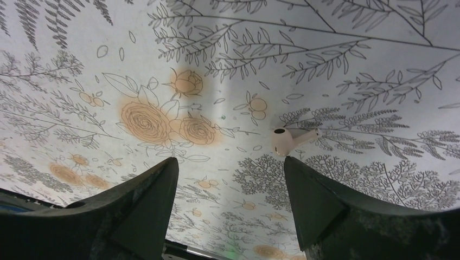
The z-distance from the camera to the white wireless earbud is 5.8 in.
